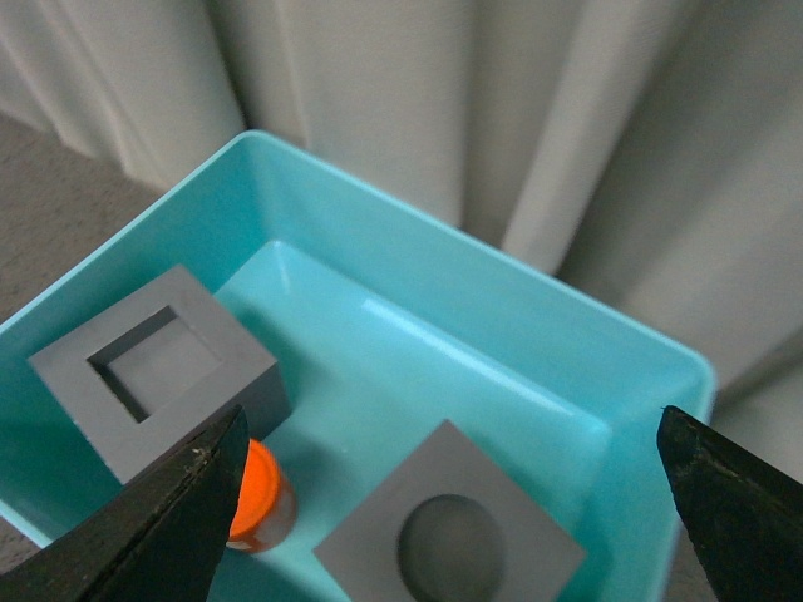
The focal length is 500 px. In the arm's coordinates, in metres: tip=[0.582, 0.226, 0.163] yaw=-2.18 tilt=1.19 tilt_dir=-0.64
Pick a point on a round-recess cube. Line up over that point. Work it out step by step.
Round-recess cube: pixel (451, 544)
Where the gripper would land: (394, 567)
Gap right in the image: about 0.027 m
Gap up in the image: about 0.012 m
Image right, in the arm's axes = (cos(yaw), sin(yaw)) = (cos(-2.18), sin(-2.18)) = (-0.572, -0.820)
Image up, in the arm's axes = (-sin(yaw), cos(yaw)) = (0.820, -0.572)
Move = gap right * image right + gap up * image up = 0.027 * (-0.572, -0.820) + 0.012 * (0.820, -0.572) = (-0.006, -0.029) m
Goal = tip + move = (0.582, 0.226) + (-0.006, -0.029) = (0.576, 0.197) m
Length of the move = sqrt((-0.006)^2 + (-0.029)^2) = 0.030 m
Lined up already (within 0.02 m)? 0.030 >= 0.02, so no
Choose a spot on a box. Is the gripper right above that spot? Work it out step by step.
Box: pixel (378, 237)
Where the gripper would land: (394, 567)
Gap right in the image: about -0.015 m
Gap up in the image: about 0.197 m
Image right, in the arm's axes = (cos(yaw), sin(yaw)) = (cos(-2.18), sin(-2.18)) = (-0.572, -0.820)
Image up, in the arm's axes = (-sin(yaw), cos(yaw)) = (0.820, -0.572)
Move = gap right * image right + gap up * image up = -0.015 * (-0.572, -0.820) + 0.197 * (0.820, -0.572) = (0.170, -0.100) m
Goal = tip + move = (0.582, 0.226) + (0.170, -0.100) = (0.752, 0.126) m
Length of the move = sqrt(0.170^2 + (-0.100)^2) = 0.197 m
Lined up (within 0.02 m)? 0.197 >= 0.02, so no
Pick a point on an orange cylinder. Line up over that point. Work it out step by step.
Orange cylinder: pixel (259, 489)
Where the gripper would land: (394, 567)
Gap right in the image: about -0.064 m
Gap up in the image: about 0.030 m
Image right, in the arm's axes = (cos(yaw), sin(yaw)) = (cos(-2.18), sin(-2.18)) = (-0.572, -0.820)
Image up, in the arm's axes = (-sin(yaw), cos(yaw)) = (0.820, -0.572)
Move = gap right * image right + gap up * image up = -0.064 * (-0.572, -0.820) + 0.030 * (0.820, -0.572) = (0.061, 0.035) m
Goal = tip + move = (0.582, 0.226) + (0.061, 0.035) = (0.643, 0.261) m
Length of the move = sqrt(0.061^2 + 0.035^2) = 0.070 m
Lined up already (within 0.02 m)? 0.070 >= 0.02, so no
